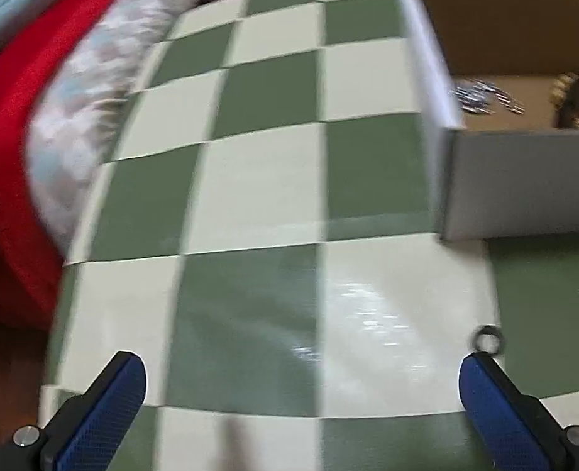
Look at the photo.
Which has the larger depth value, point <122, 301> or point <51, 166>?
(A) point <51, 166>
(B) point <122, 301>
A
Let me know the depth of point <519, 204>.
(A) 13.1 centimeters
(B) 27.7 centimeters
A
Camera distance of point <544, 162>?
(A) 5.5 centimeters
(B) 10.7 centimeters
B
Need the farther of point <87, 369> and point <394, 103> from the camera.
(A) point <394, 103>
(B) point <87, 369>
A
Not the pixel distance, the real one: how far is point <51, 166> from point <519, 204>?
(A) 33.4 centimeters
(B) 64.0 centimeters
A
Estimate the true distance between point <394, 103> and point <134, 109>.
(A) 13.3 centimeters
(B) 20.1 centimeters
B
What's the distance from my viewpoint to point <134, 109>?
(A) 81.7 centimeters
(B) 28.3 centimeters
(C) 48.1 centimeters
B
How distant is point <87, 369> from point <544, 162>?
(A) 15.7 centimeters
(B) 22.9 centimeters
(C) 7.5 centimeters
(D) 10.8 centimeters
B
